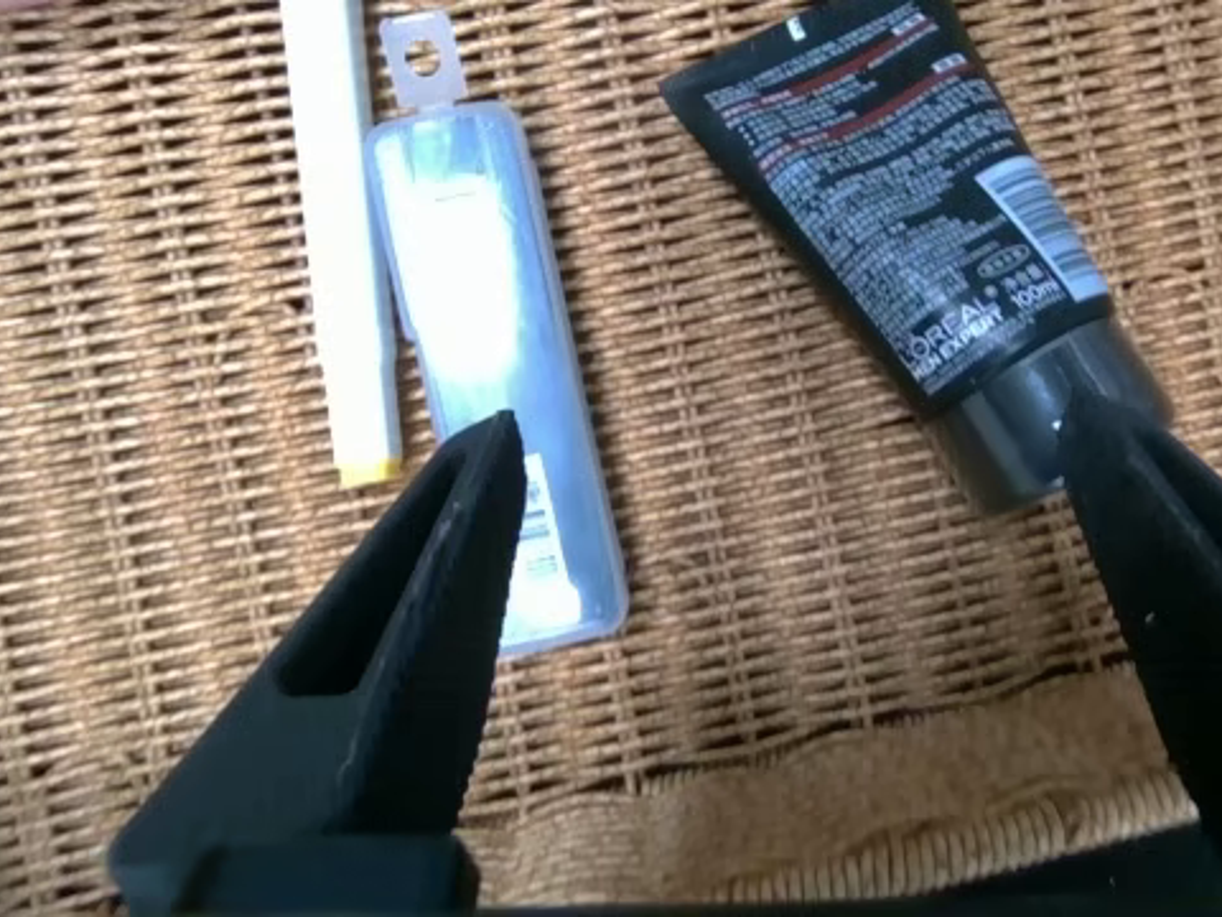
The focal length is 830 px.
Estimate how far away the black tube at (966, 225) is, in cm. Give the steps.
True span ≈ 5.1 cm
Endpoints: (835, 299), (1048, 180)
Apparent span = √((1048 - 835)² + (299 - 180)²) = 244 px
Depth = focal length · true span / apparent span = 830 · 5.1 / 244 = 17.3 cm
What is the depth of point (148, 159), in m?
0.20
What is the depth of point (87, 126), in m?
0.20
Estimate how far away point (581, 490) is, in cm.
19.5
